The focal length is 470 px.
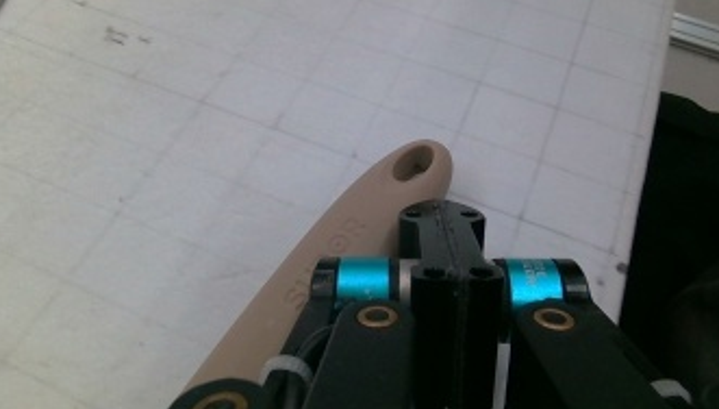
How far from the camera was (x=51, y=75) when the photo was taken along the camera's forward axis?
0.149m

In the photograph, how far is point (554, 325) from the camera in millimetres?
64

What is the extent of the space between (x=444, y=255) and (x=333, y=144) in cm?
6.4

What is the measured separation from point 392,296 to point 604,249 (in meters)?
0.069

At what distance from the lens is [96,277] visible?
11.6 cm

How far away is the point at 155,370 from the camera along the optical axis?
0.345ft

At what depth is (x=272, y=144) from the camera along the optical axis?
13.3cm

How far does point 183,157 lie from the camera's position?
0.132 m

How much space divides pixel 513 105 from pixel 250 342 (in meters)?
0.098

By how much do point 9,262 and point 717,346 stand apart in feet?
0.697

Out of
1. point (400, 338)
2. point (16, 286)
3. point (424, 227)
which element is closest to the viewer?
point (400, 338)

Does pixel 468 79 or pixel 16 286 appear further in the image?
pixel 468 79

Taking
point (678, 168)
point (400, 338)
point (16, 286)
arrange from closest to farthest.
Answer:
point (400, 338), point (16, 286), point (678, 168)

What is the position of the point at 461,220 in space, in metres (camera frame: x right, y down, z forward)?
(0.020, 0.003, 0.090)

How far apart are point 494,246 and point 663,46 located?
0.095 m

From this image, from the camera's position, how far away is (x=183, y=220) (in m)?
0.123

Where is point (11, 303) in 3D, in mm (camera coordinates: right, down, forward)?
(-81, 23, 114)

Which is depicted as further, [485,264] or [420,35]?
[420,35]

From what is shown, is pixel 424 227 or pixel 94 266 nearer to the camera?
pixel 424 227

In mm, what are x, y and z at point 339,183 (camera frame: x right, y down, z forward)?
(-5, -5, 126)

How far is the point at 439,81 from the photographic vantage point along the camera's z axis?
14.3 cm

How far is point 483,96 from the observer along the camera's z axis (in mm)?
139

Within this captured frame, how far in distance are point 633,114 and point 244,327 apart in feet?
0.402
